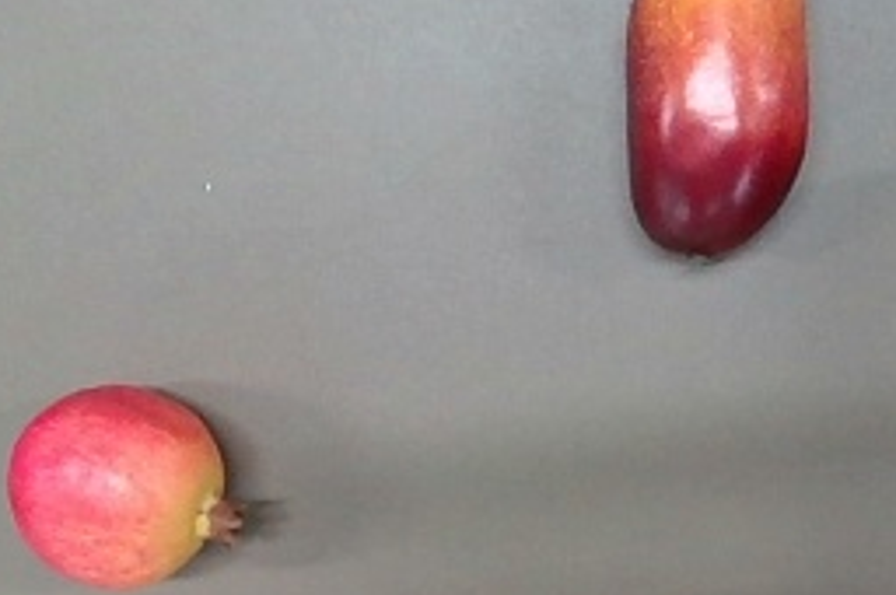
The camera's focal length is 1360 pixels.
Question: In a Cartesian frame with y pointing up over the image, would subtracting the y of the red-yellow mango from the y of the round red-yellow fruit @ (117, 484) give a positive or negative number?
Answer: Negative

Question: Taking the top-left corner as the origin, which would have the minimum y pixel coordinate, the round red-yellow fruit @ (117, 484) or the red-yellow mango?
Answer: The red-yellow mango

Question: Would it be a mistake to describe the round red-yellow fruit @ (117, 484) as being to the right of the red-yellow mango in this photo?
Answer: Yes

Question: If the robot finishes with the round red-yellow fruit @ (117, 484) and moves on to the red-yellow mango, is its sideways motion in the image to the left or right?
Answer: Right

